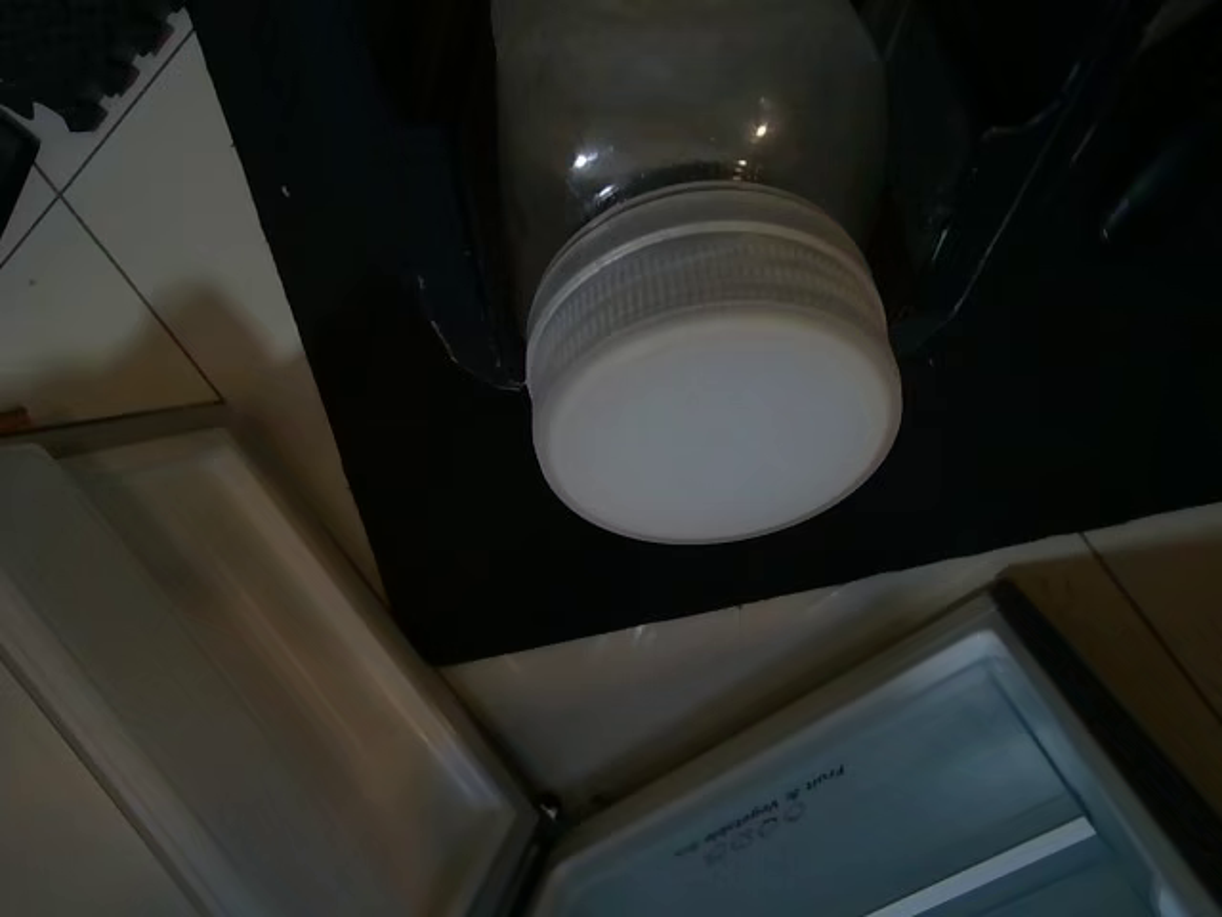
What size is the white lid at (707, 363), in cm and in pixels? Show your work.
Physical size ≈ 3.1 cm
Endpoints: (530, 384), (886, 342)
Size in pixels = √((886 - 530)² + (384 - 342)²) = 358 px
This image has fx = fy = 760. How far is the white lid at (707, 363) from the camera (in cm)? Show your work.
Distance = focal length · physical size / size in pixels = 760 · 3.1 / 358 = 6.6 cm
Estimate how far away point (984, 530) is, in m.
0.605
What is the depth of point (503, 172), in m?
0.073
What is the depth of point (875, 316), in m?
0.064
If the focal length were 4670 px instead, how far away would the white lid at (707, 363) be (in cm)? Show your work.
Distance = focal length · physical size / size in pixels = 4670 · 3.1 / 358 = 40.4 cm
